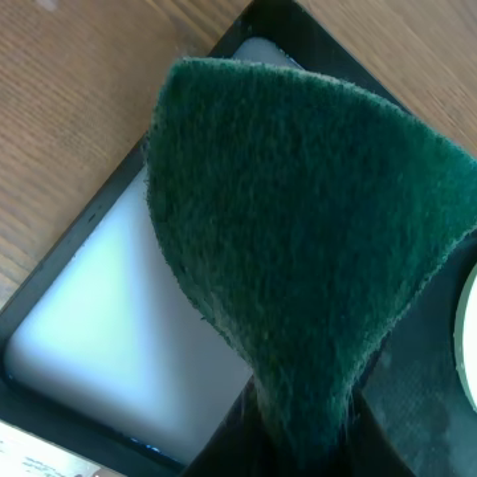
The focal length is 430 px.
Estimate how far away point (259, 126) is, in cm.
6.3
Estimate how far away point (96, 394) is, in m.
0.232
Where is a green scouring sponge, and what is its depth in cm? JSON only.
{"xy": [310, 225], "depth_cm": 6.1}
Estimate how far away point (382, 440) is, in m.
0.064
